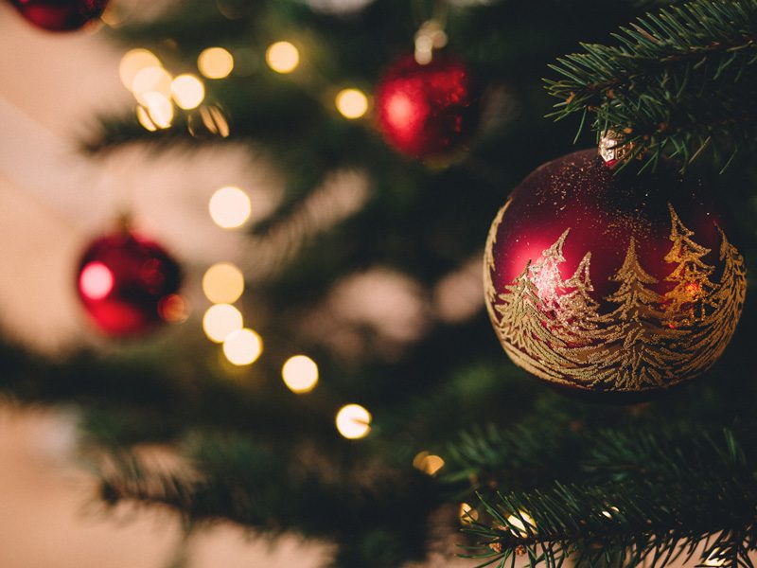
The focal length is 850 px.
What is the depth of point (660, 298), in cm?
25.5
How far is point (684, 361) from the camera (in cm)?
26.4
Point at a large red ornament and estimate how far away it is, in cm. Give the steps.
Location: (612, 277)
Endpoints: (487, 241), (739, 313)
Span in the image = √((739 - 487)² + (313 - 241)²) = 262 px
Physical span ≈ 8.0 cm
Distance = focal length × physical span / span in the image = 850 × 8.0 / 262 = 26.0 cm
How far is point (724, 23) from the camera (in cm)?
24.5
